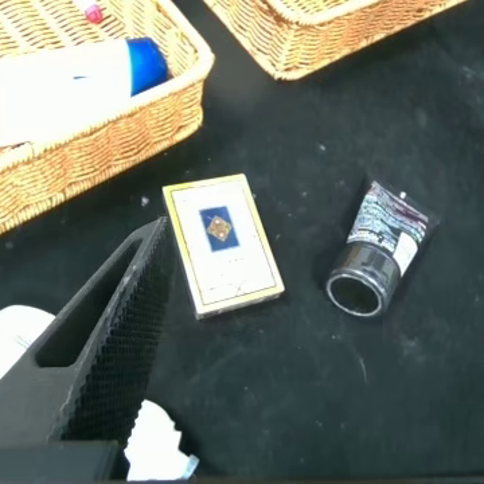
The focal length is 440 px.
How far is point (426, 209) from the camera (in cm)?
38.2
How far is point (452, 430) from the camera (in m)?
0.30
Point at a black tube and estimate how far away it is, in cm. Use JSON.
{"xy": [393, 227], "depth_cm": 33.2}
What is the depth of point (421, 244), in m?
0.37
